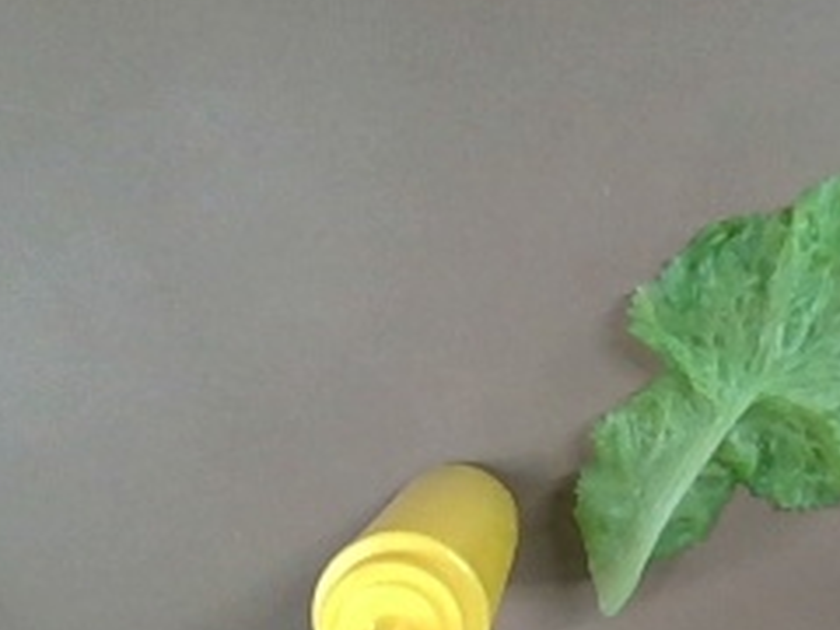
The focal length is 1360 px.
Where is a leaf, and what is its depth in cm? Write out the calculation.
Position in the image: (810, 330)
Opposite edges: (693, 241), (812, 506)
Apparent size = √((812 - 693)² + (506 - 241)²) = 290 px
Actual size ≈ 10.5 cm
Distance = focal length · actual size / apparent size = 1360 · 10.5 / 290 = 49.2 cm
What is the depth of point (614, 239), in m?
0.482
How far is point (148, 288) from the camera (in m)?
0.483
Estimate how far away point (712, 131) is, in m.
0.474
